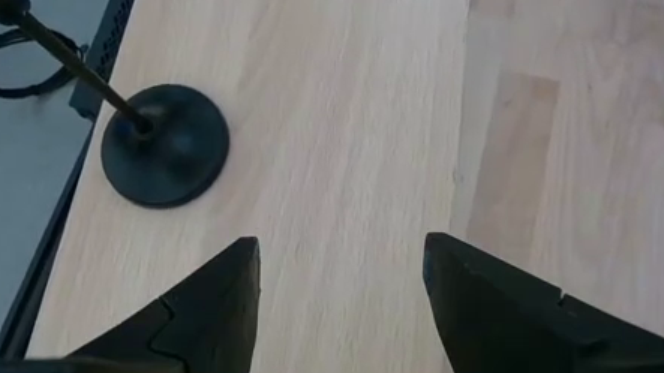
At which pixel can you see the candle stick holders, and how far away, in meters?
(165, 143), 0.235 meters

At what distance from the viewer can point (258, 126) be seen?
0.253 m

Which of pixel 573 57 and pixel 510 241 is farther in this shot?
pixel 573 57

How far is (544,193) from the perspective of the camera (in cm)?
38.7

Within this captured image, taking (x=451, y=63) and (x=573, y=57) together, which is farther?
(x=573, y=57)

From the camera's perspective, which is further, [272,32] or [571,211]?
[571,211]

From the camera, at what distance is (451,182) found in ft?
0.791

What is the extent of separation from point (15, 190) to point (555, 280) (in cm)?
139.6

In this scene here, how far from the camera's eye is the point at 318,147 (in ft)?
0.814

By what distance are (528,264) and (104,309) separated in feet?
0.960

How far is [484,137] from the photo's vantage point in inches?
15.80

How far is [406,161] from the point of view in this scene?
0.802ft

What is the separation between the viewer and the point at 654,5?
426 mm

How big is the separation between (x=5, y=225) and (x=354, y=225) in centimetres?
137.4

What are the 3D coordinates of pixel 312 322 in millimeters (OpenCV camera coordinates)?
(-9, 62, 225)

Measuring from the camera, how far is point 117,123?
0.240 metres

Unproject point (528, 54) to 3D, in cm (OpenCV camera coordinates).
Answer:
(16.5, -11.2, 41.9)
